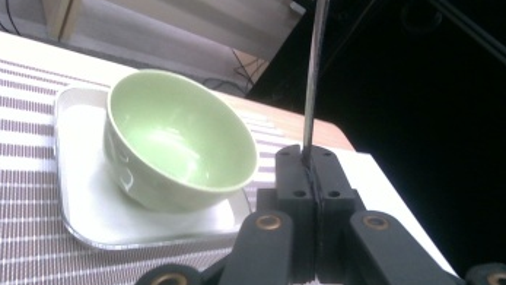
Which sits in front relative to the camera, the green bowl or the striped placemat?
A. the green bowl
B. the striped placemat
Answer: B
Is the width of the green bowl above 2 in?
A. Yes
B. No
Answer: A
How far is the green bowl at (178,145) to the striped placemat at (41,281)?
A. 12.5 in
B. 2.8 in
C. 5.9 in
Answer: C
